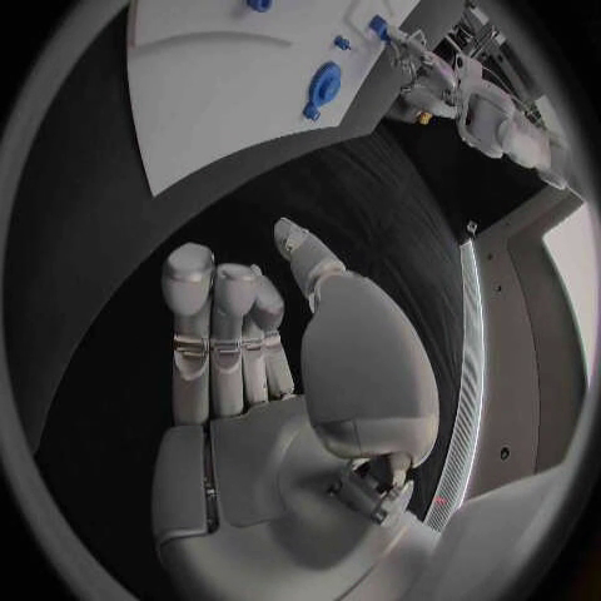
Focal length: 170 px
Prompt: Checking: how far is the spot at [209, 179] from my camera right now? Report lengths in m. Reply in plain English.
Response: In camera coordinates, the spot at [209, 179] has a depth of 0.178 m.

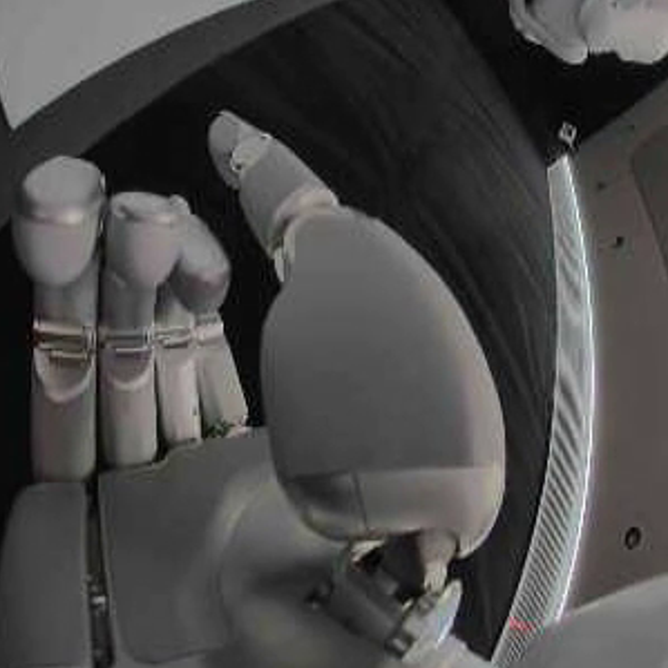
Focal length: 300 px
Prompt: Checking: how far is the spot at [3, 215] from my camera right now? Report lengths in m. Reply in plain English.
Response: In camera coordinates, the spot at [3, 215] has a depth of 0.108 m.

